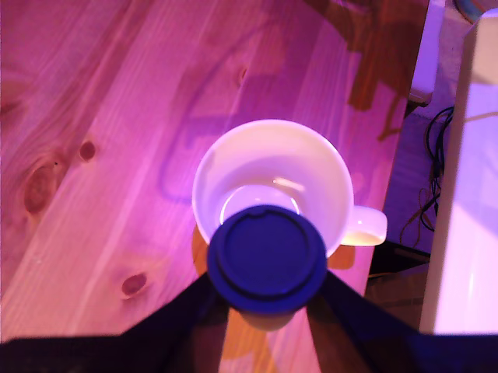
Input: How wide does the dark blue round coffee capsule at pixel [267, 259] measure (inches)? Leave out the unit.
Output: 1.1
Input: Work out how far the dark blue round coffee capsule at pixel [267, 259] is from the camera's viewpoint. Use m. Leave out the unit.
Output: 0.086
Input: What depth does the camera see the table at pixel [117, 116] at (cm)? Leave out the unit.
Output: 26.8
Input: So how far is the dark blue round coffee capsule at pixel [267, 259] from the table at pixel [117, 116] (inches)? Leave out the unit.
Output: 8.7
